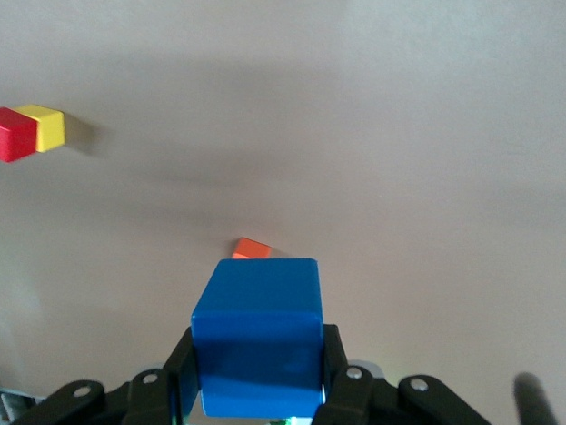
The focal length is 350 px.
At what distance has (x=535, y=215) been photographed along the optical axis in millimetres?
485

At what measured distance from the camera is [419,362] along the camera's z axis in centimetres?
63.1

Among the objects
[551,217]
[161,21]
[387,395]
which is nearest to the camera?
[387,395]

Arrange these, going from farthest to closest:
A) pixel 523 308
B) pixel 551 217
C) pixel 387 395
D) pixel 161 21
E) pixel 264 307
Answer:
pixel 523 308
pixel 551 217
pixel 161 21
pixel 264 307
pixel 387 395

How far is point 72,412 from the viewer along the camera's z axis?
9.6 cm

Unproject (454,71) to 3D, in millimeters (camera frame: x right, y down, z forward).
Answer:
(209, -172, 424)

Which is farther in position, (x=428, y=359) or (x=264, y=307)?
(x=428, y=359)

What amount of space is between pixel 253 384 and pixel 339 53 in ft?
1.33

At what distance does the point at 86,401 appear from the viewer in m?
0.10

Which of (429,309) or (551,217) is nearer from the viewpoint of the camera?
(551,217)

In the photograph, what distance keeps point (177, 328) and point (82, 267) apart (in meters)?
0.21

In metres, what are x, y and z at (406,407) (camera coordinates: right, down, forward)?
(0.036, 0.057, 0.103)

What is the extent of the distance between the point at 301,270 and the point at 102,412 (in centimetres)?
9.0

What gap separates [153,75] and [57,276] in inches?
17.20

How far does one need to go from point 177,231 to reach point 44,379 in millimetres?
565

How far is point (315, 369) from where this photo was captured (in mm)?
133

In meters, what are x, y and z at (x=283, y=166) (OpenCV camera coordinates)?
(0.001, -0.065, 0.507)

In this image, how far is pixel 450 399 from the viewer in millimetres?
99

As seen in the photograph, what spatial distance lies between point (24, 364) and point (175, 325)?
0.42 metres

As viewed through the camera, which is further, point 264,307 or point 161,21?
point 161,21

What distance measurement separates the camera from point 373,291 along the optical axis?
1.895 ft

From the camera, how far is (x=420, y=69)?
428mm

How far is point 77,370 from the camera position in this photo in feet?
2.55
